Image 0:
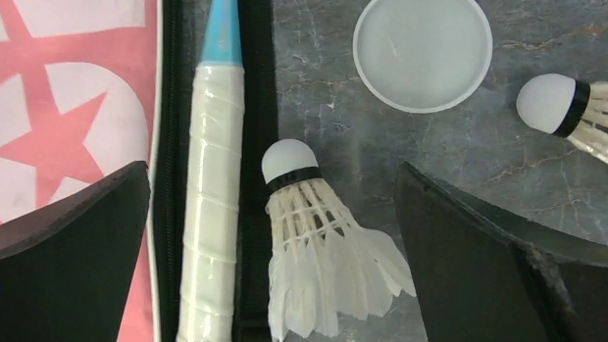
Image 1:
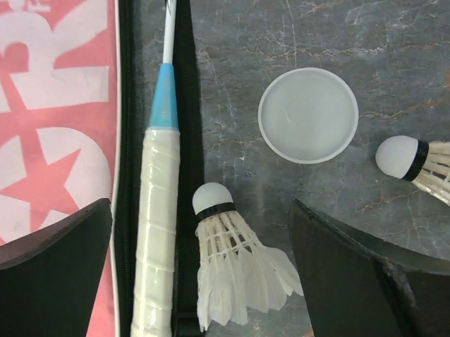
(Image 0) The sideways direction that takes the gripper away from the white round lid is left.
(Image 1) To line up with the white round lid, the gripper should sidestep right.
